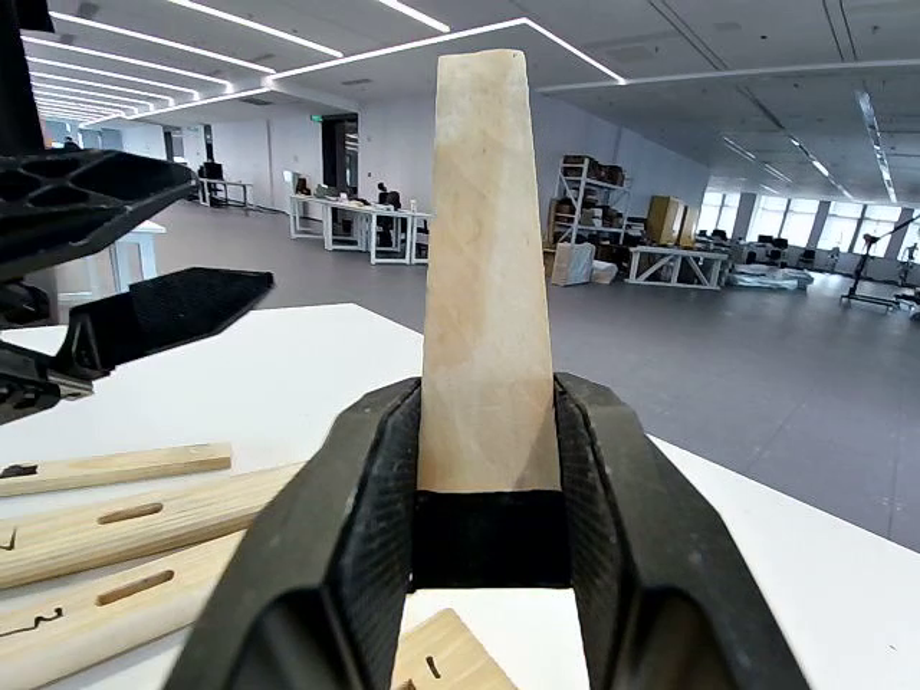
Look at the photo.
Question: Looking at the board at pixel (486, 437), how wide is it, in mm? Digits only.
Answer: 27

